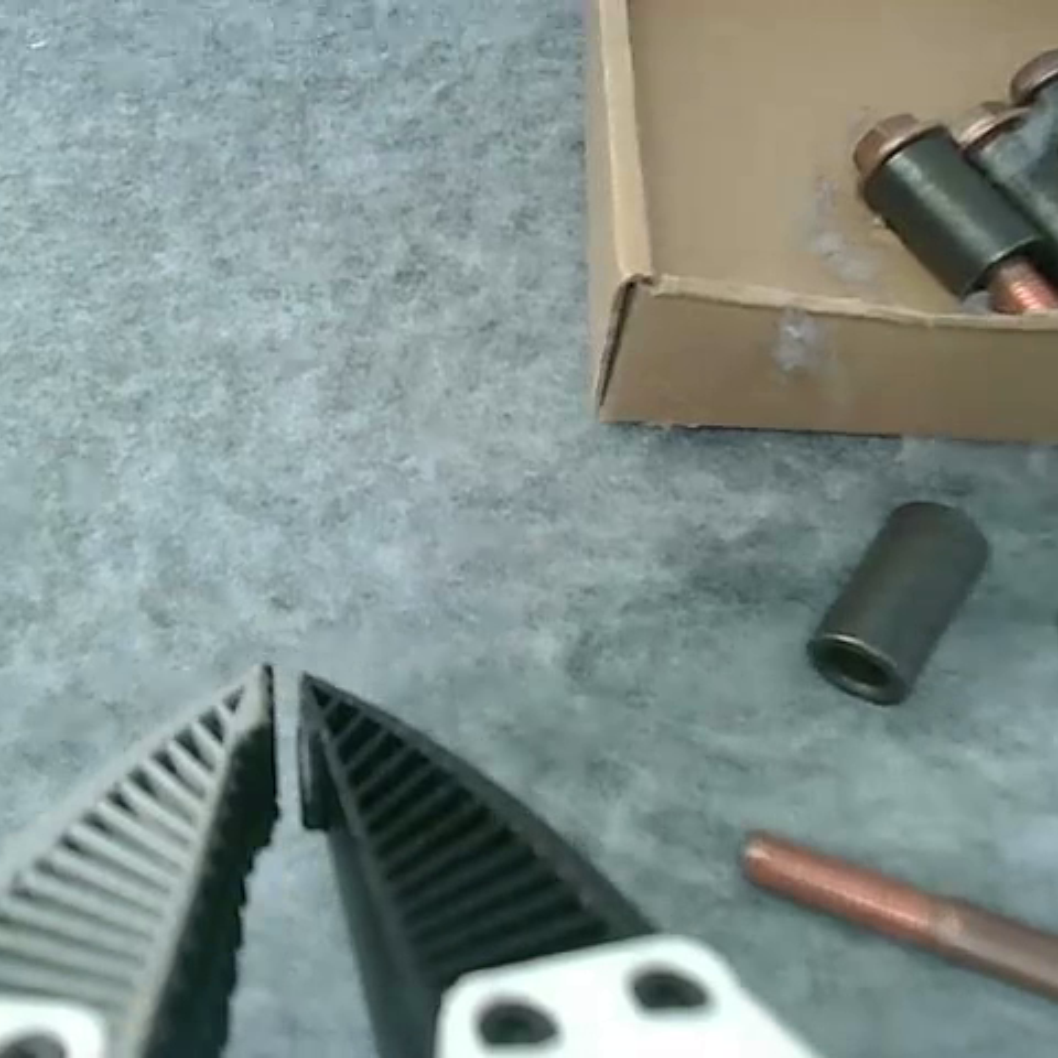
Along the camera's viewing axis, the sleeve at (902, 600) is 0.163 meters out.
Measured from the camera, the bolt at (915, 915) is 0.147 meters away.
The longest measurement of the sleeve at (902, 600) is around 0.037 meters.
